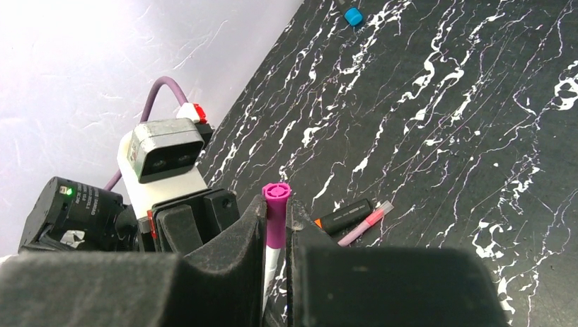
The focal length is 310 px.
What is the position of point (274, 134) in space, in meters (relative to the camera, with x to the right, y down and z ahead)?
(-0.029, -0.057, 0.596)

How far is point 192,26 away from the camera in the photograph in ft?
2.106

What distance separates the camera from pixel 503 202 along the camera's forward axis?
0.332 metres

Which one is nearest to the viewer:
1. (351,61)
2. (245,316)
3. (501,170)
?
(245,316)

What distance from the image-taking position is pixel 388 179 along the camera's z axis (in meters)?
0.422

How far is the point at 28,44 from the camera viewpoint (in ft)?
1.637

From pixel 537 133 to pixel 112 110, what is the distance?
2.251 feet

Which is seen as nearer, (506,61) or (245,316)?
(245,316)

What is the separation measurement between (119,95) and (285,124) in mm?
330

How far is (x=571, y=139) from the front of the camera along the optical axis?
0.321m

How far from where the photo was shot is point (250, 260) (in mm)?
73

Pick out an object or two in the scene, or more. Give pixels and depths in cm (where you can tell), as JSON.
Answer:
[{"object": "white barrel", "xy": [267, 272]}, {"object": "blue cap", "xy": [353, 15], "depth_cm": 58.9}, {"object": "pink-grey pen", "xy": [364, 224], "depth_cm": 40.2}, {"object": "black marker", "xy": [345, 215], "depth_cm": 41.9}]

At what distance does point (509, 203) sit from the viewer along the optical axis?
32.9 centimetres

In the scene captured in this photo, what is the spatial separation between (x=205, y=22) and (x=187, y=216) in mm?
567

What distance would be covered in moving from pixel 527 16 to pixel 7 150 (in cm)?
83.4

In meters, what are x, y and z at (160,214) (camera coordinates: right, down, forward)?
(-0.086, 0.034, 0.205)

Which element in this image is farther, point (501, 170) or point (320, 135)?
point (320, 135)

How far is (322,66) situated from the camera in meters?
0.600
